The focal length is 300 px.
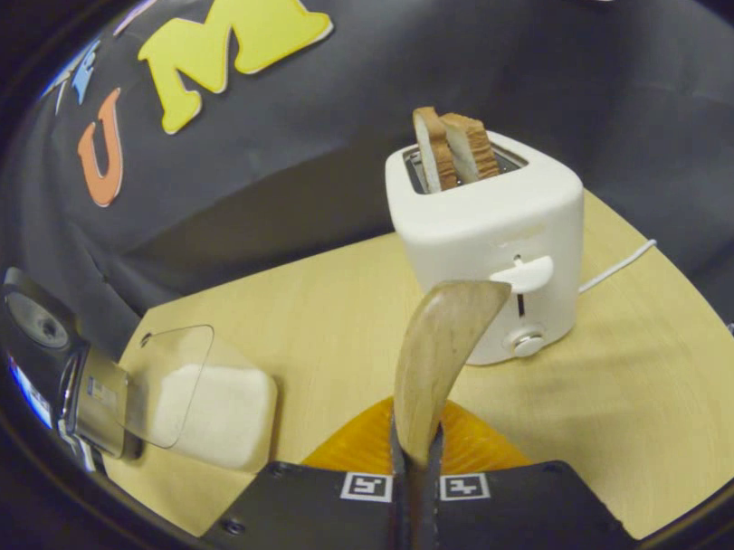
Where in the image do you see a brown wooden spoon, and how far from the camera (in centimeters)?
[439,348], 8.7 centimeters

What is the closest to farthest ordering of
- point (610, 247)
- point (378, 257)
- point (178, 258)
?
point (610, 247) < point (378, 257) < point (178, 258)

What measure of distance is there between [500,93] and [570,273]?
0.850ft

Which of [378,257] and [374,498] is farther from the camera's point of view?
[378,257]

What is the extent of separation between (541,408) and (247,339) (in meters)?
0.389

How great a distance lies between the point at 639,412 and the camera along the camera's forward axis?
0.408ft

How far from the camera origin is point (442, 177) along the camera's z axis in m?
0.212

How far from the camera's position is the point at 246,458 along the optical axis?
0.664 ft

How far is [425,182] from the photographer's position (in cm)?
25.8

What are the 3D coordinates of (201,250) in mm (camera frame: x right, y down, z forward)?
(-358, -64, 567)

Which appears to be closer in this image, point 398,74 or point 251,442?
point 251,442

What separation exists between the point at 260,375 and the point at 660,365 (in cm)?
37.5

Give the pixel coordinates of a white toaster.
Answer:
[491,235]

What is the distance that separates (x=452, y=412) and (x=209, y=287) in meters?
0.706

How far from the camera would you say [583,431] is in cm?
14.0

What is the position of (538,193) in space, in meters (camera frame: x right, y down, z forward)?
(0.091, -0.053, 0.138)

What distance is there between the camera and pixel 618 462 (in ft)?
0.344

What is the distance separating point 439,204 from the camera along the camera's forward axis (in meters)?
0.166

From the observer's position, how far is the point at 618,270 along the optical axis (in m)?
0.230
